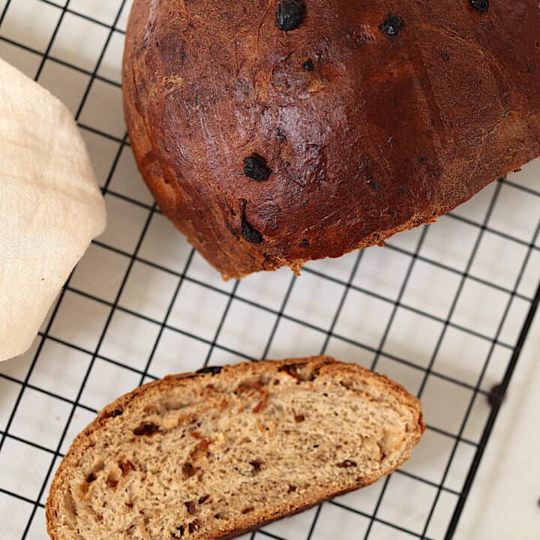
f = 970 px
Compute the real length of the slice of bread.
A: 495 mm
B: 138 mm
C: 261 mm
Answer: B
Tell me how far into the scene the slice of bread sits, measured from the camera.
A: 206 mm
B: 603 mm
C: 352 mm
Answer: C
